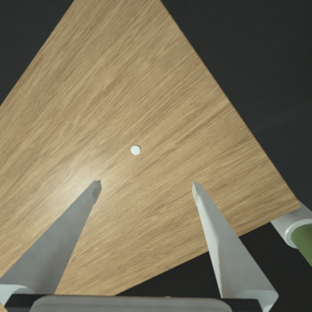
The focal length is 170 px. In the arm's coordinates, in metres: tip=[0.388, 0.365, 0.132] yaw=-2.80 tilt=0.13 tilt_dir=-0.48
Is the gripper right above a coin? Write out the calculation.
Coin: pixel (135, 150)
Going straight down, the gripper lands at: (159, 142)
Offset right in the picture ≈ -0.051 m
Offset up in the picture ≈ -0.020 m
Picture right, in the arm's axes = (cos(yaw), sin(yaw)) = (cos(-2.80), sin(-2.80)) = (-0.942, -0.335)
Picture up, in the arm's axes = (-sin(yaw), cos(yaw)) = (0.335, -0.942)
Move = offset right × picture right + offset up × picture up = -0.051 × (-0.942, -0.335) + (-0.020) × (0.335, -0.942) = (0.041, 0.036) m
Goal = tip + move = (0.388, 0.365) + (0.041, 0.036) = (0.429, 0.401) m
Distance to move = √(0.041² + 0.036²) = 0.055 m
Lined up (within 0.02 m)? 0.055 ≥ 0.02, so no
